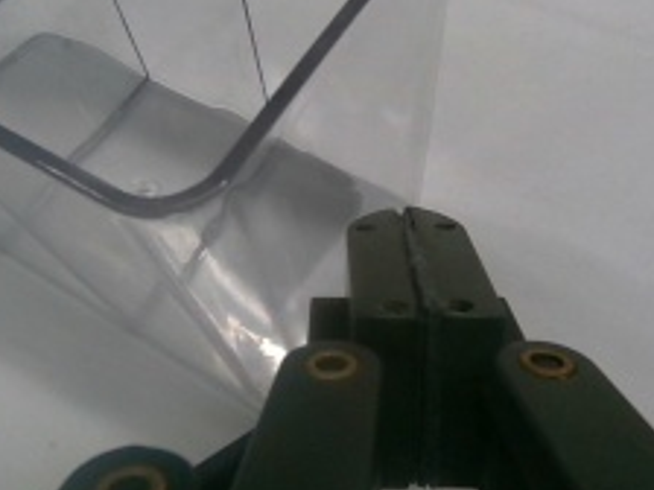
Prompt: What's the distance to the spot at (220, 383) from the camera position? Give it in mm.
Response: It's about 128 millimeters away.

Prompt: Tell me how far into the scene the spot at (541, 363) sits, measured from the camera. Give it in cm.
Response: Maybe 7.2 centimeters.

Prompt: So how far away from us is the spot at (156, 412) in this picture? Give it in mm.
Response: That's 135 millimeters.

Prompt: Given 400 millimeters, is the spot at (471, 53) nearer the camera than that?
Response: yes

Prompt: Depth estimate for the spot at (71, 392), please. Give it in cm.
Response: 13.8 centimeters, roughly.

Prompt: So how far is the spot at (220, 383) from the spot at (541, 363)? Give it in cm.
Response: It's about 7.4 centimeters.

